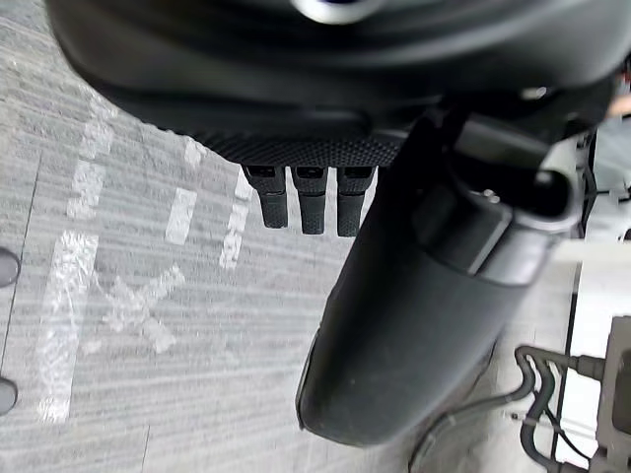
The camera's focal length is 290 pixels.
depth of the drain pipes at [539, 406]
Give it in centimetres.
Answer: Looks like 99.1 cm.
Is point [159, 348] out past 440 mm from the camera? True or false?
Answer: True
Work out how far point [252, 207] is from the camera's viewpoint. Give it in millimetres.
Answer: Maybe 690 mm.
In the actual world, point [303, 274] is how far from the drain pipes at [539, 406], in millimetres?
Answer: Around 921 mm.
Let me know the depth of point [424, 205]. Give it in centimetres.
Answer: Close to 4.1 cm.
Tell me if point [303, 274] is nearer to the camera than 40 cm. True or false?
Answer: False
